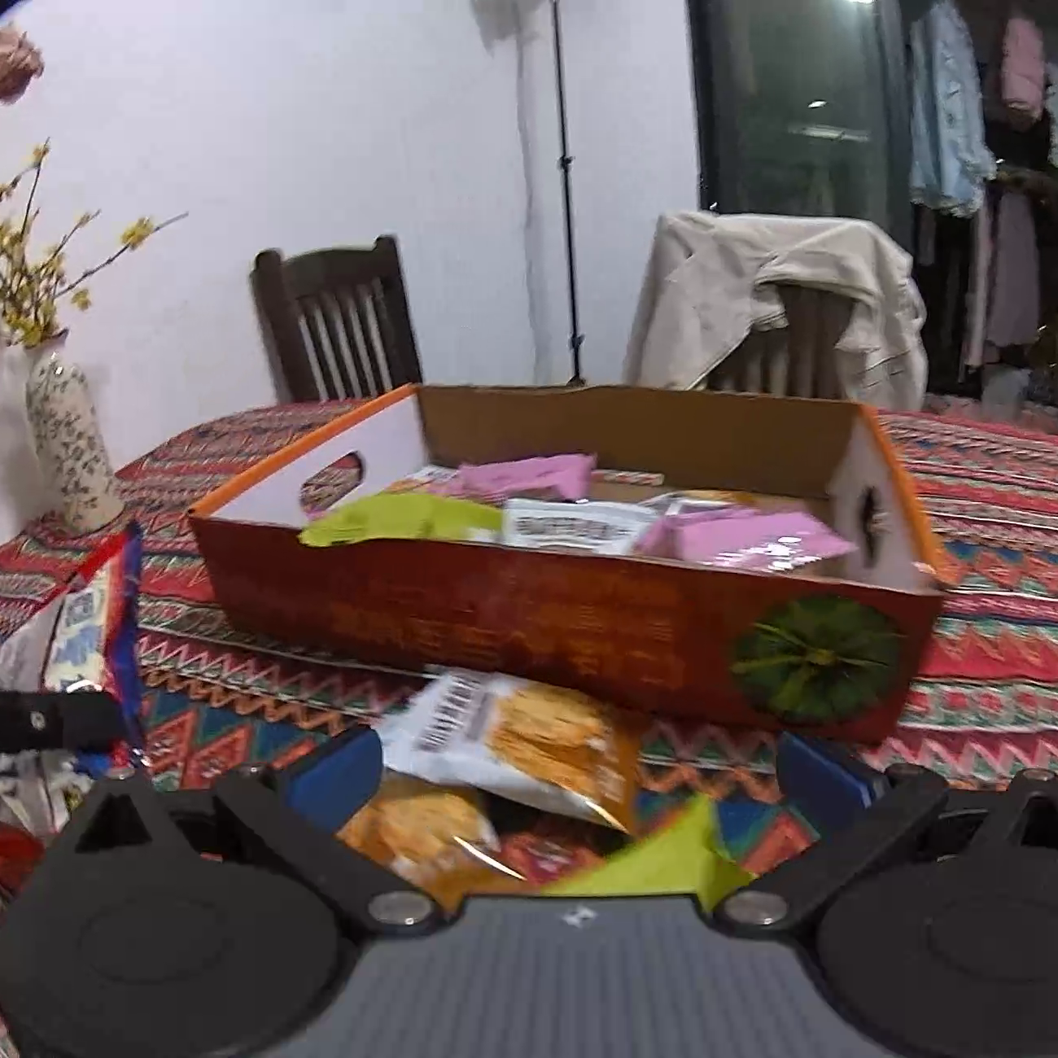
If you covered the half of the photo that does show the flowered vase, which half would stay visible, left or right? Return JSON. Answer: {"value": "right"}
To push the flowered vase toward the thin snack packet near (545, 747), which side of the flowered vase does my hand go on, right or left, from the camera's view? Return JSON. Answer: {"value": "left"}
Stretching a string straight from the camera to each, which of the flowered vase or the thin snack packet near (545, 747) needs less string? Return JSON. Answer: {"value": "the thin snack packet"}
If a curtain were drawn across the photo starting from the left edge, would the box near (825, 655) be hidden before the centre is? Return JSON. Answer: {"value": "no"}
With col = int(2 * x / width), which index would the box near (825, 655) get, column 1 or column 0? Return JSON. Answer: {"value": "column 1"}
